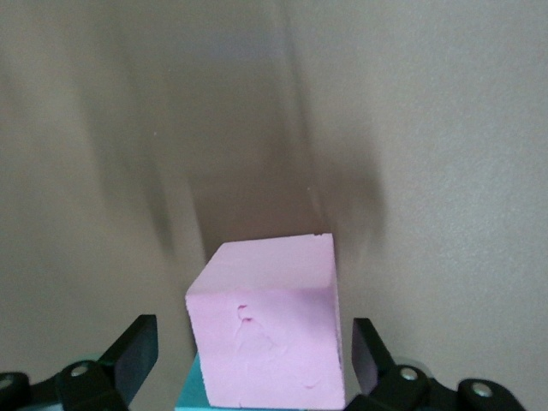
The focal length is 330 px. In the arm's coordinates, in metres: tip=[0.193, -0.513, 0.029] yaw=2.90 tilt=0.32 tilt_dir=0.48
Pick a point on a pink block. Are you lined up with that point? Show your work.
Pink block: at (263, 301)
Spot straight below the gripper: (255, 334)
Gap right in the image ≈ 0.012 m
Gap up in the image ≈ 0.035 m
Image right, in the arm's axes = (cos(yaw), sin(yaw)) = (cos(2.90), sin(2.90)) = (-0.971, 0.239)
Image up, in the arm's axes = (-sin(yaw), cos(yaw)) = (-0.239, -0.971)
Move = gap right × image right + gap up × image up = 0.012 × (-0.971, 0.239) + 0.035 × (-0.239, -0.971) = (-0.020, -0.031) m
Target = tip + move = (0.193, -0.513) + (-0.020, -0.031) = (0.173, -0.544) m
Length of the move = √((-0.020)² + (-0.031)²) = 0.037 m
Lined up (within 0.02 m)? 0.037 ≥ 0.02, so no
